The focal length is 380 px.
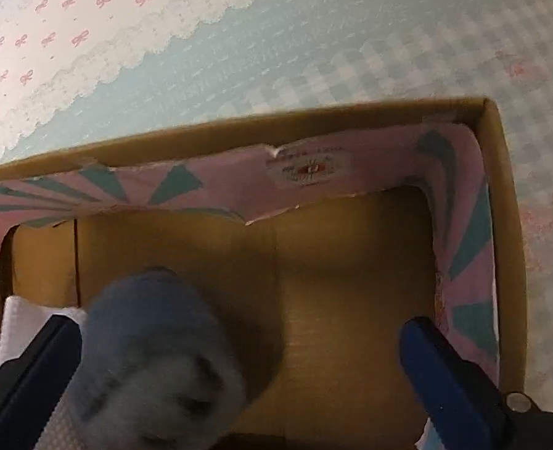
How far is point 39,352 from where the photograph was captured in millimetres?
82

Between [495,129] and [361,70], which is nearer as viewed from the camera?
[495,129]

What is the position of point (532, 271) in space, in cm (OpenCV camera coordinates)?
(14.4, 2.7, 17.6)

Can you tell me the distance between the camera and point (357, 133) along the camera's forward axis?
112 millimetres

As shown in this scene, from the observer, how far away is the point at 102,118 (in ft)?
0.752

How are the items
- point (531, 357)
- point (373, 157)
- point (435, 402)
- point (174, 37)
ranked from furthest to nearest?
1. point (174, 37)
2. point (531, 357)
3. point (373, 157)
4. point (435, 402)

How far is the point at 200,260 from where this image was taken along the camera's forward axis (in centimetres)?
20.2

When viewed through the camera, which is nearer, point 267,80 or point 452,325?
point 452,325

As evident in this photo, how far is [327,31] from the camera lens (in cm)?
20.9

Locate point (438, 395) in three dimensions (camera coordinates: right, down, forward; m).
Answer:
(0.044, 0.045, 0.087)

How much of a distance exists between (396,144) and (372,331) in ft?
0.325

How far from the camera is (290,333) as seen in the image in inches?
7.47

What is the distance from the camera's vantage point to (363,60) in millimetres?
204

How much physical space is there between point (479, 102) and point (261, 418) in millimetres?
179

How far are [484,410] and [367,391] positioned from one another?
119 millimetres

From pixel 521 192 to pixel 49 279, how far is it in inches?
11.80

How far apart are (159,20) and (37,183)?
0.154 metres

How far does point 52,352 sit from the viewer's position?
0.283 feet

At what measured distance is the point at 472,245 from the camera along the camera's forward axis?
11.6cm

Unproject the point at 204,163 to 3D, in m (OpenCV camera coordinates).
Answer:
(-0.024, -0.021, 0.126)

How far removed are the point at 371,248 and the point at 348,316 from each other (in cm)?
3.6

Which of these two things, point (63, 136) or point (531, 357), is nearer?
point (531, 357)

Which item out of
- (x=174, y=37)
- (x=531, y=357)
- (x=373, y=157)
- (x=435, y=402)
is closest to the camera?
(x=435, y=402)
